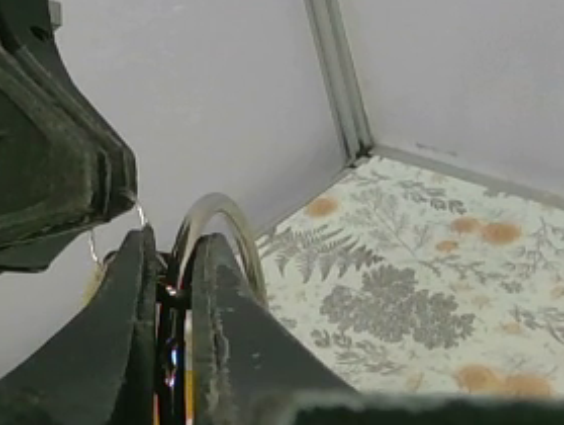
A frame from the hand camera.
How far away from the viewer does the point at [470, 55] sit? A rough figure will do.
35 inches

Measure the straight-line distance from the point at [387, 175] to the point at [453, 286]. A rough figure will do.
9 inches

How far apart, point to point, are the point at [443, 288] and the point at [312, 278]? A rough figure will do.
5 inches

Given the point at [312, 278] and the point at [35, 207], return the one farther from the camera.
the point at [312, 278]

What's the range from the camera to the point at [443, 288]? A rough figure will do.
32 inches

